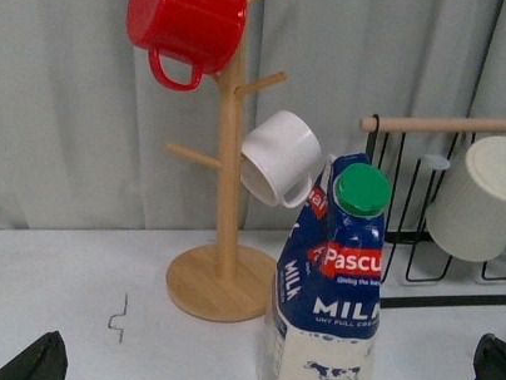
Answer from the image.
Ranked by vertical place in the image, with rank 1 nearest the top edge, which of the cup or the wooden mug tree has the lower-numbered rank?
The cup
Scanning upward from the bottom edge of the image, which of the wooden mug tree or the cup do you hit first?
The wooden mug tree
